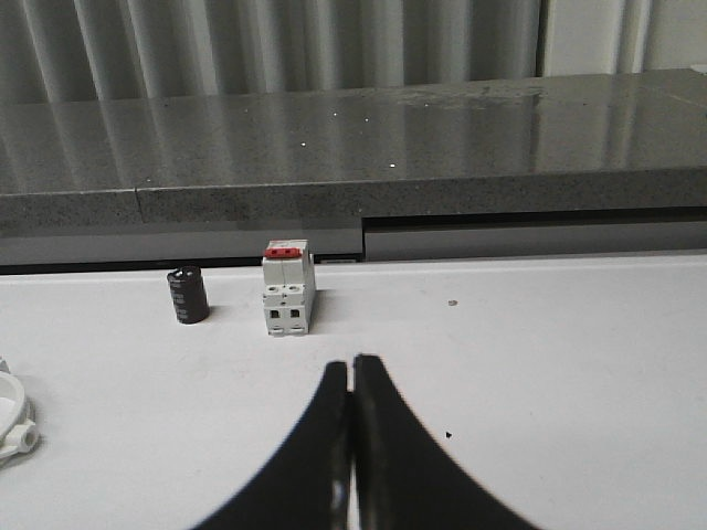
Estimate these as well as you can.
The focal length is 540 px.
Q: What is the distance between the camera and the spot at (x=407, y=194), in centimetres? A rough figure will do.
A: 54 cm
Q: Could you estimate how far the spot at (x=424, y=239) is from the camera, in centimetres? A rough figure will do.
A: 58 cm
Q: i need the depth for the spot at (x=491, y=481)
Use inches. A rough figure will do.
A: 13 in
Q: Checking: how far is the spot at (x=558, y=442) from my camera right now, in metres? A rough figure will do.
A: 0.34 m
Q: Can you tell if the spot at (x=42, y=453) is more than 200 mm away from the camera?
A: Yes
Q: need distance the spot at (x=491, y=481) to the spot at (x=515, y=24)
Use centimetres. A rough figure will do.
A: 90 cm
